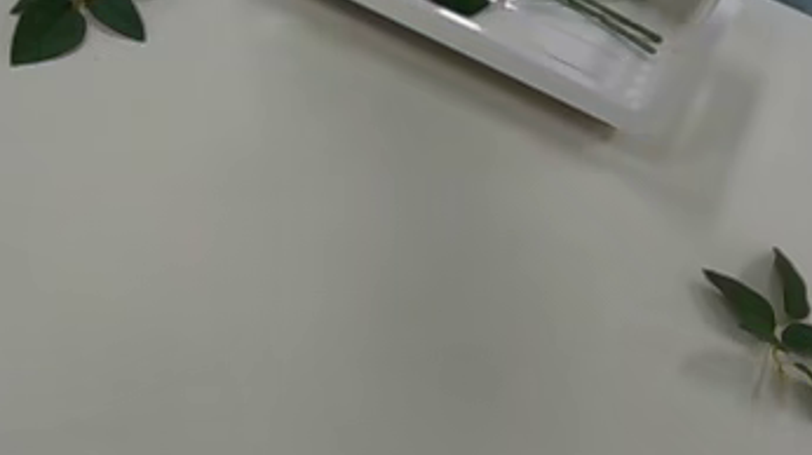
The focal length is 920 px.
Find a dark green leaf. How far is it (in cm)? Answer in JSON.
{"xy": [747, 310], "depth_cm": 59.7}
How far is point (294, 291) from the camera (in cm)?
53.5
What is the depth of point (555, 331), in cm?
55.9
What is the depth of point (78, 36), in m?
0.648
